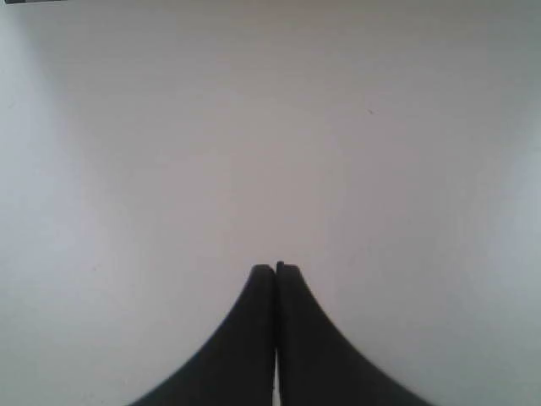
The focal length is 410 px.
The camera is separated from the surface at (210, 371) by 7cm.
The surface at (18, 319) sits 24cm from the camera.
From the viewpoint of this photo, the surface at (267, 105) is 41cm away.
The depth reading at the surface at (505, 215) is 30cm.
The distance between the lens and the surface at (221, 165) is 34cm.
